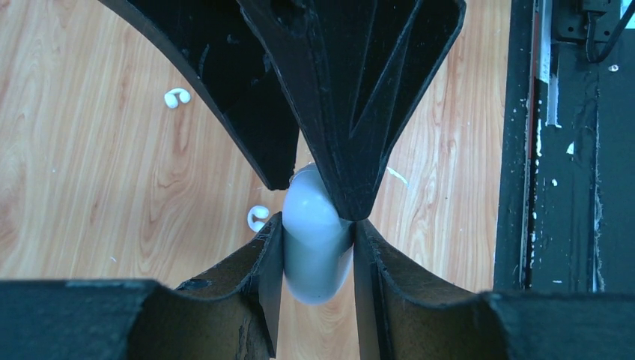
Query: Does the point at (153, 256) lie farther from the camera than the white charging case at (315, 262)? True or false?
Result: True.
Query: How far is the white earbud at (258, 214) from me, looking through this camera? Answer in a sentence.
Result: The white earbud at (258, 214) sits 346 millimetres from the camera.
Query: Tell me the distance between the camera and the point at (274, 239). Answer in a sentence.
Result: From where the picture was taken, the point at (274, 239) is about 113 millimetres away.
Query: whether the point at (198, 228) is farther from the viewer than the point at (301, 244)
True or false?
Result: True.
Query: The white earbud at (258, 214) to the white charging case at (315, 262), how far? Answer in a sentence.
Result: The straight-line distance between the white earbud at (258, 214) and the white charging case at (315, 262) is 230 millimetres.
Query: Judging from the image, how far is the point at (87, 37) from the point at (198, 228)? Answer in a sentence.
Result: The distance of the point at (87, 37) from the point at (198, 228) is about 274 millimetres.
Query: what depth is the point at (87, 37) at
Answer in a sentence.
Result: Along the camera's viewing axis, the point at (87, 37) is 390 millimetres out.
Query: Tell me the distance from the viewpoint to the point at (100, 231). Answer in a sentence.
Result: The range from the camera to the point at (100, 231) is 357 millimetres.
